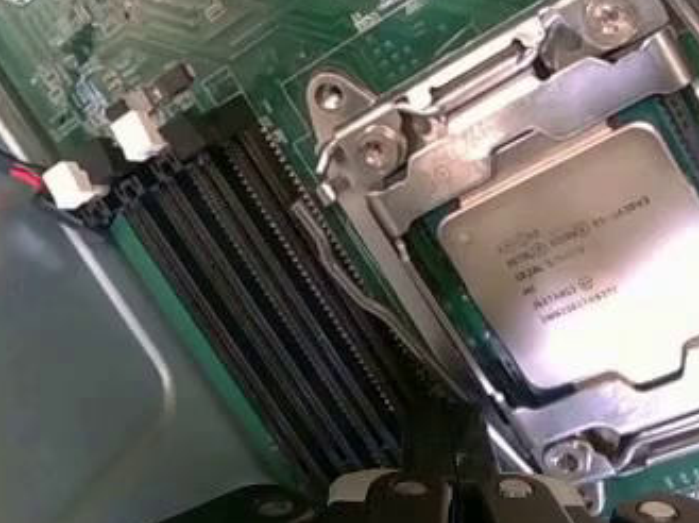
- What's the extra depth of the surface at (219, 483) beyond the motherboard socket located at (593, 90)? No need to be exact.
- 2 inches
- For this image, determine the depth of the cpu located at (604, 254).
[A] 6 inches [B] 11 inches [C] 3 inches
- A
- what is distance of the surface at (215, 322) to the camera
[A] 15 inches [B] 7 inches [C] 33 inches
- B
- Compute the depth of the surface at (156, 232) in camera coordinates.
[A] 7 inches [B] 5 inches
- A
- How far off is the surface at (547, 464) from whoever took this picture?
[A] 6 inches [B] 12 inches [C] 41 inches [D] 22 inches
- A
